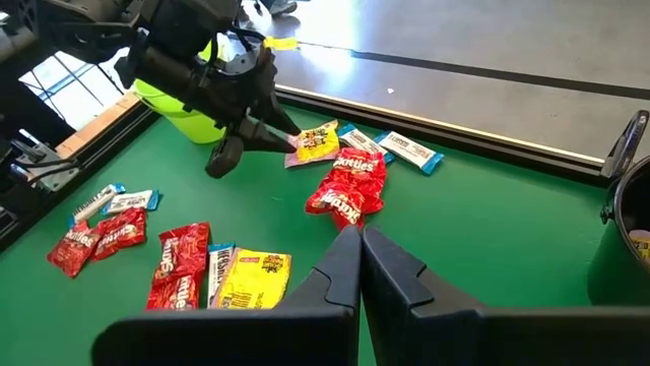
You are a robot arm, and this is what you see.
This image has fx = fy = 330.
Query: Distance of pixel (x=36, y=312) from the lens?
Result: 16.7 in
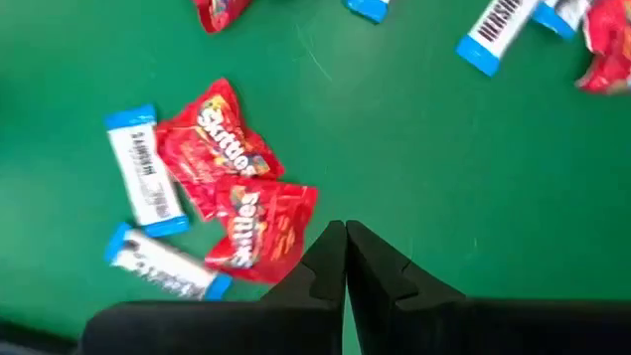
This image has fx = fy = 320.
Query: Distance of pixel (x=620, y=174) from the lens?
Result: 10.3 in
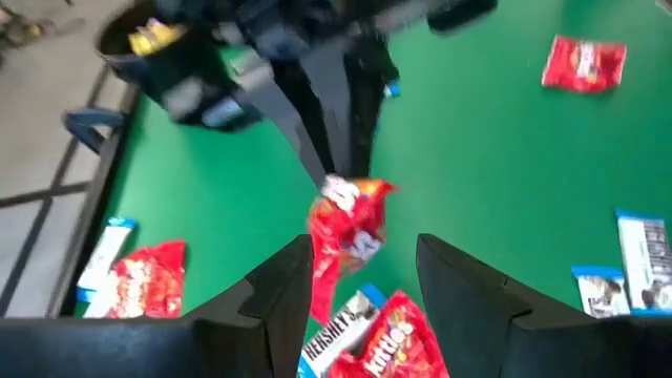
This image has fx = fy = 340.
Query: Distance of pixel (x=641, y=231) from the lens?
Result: 10.9 in
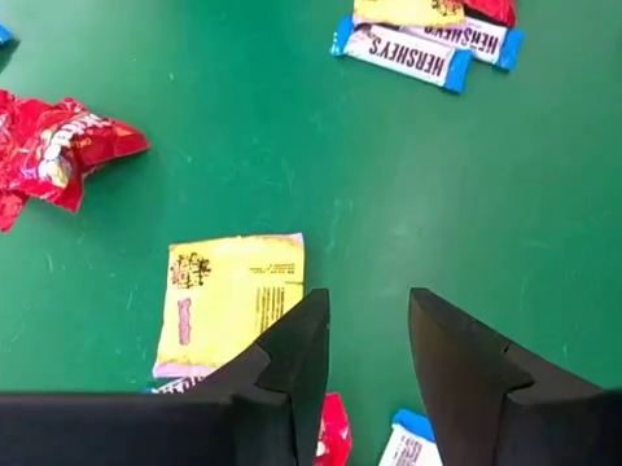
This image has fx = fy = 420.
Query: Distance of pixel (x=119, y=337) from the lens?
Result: 9.4 in
